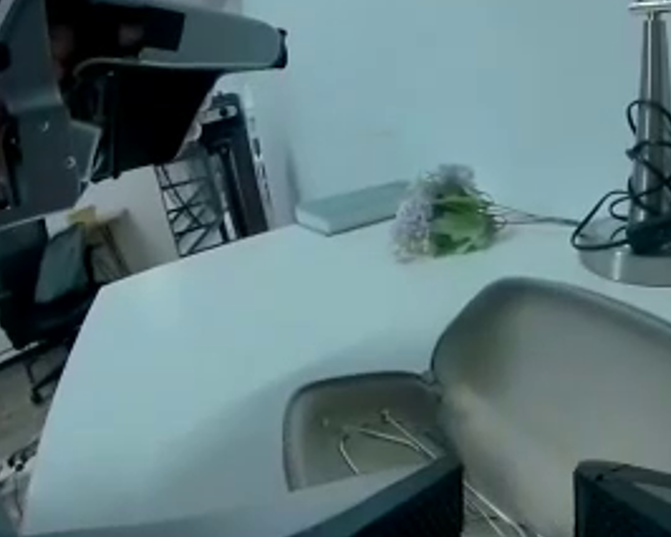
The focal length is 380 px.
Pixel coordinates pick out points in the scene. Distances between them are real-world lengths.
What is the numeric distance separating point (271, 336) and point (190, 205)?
3.562 meters

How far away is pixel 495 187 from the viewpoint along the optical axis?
0.564 metres

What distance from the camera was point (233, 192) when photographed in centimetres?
175.1

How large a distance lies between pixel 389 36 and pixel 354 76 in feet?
0.649

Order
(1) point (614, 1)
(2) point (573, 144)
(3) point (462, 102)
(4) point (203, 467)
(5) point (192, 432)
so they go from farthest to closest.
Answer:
1. (3) point (462, 102)
2. (2) point (573, 144)
3. (1) point (614, 1)
4. (5) point (192, 432)
5. (4) point (203, 467)

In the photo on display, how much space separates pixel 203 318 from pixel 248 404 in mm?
190

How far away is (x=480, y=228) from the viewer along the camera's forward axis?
0.414 metres

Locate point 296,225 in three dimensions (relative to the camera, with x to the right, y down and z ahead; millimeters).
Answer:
(-72, -77, 742)

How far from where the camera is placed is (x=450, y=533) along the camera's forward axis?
92mm

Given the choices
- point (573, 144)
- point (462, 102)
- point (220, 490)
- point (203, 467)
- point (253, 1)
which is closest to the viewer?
point (220, 490)

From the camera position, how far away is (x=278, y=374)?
28.8 cm

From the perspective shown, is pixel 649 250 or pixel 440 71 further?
pixel 440 71

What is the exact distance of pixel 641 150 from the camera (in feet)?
0.805

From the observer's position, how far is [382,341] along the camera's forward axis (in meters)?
0.288

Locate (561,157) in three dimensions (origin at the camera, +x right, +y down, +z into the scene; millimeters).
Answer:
(282, -153, 427)

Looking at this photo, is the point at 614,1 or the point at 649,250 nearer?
the point at 649,250

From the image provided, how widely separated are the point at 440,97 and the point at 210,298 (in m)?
0.488

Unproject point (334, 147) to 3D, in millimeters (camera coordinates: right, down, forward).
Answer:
(-16, -351, 1147)

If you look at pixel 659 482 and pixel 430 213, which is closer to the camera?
pixel 659 482

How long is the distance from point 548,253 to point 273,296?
0.972 feet

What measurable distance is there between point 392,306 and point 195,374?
170mm

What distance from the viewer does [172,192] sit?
11.773ft

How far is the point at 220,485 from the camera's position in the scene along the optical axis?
197 millimetres
